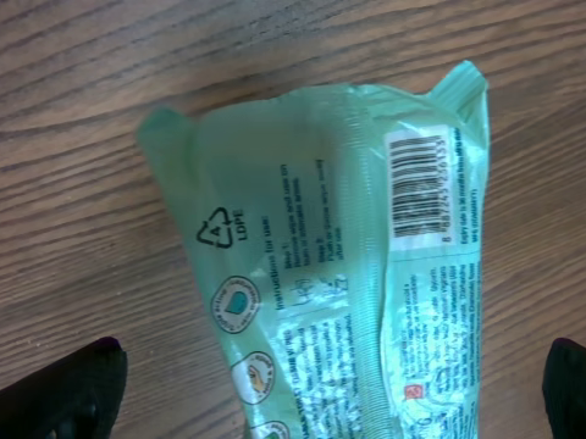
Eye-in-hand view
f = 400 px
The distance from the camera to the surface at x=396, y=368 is 102mm.
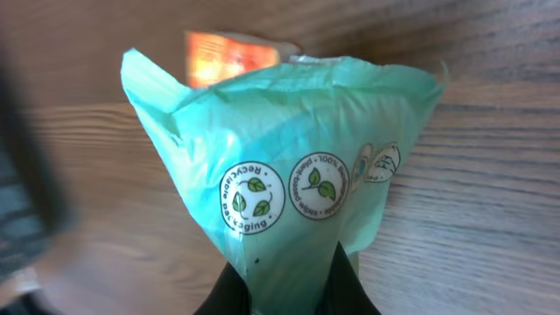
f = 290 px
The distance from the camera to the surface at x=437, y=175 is 137mm.
